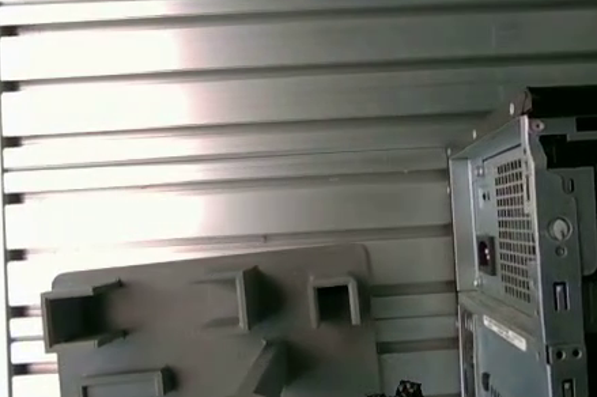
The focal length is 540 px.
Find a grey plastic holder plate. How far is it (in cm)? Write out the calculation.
Location: (176, 352)
Endpoints: (61, 395), (375, 355)
Size in pixels = √((375 - 61)² + (395 - 355)²) = 317 px
Actual size ≈ 21.7 cm
Distance = focal length × actual size / size in pixels = 540 × 21.7 / 317 = 37.0 cm
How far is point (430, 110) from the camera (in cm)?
38.5
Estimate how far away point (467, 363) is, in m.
0.353
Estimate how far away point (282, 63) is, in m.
0.385
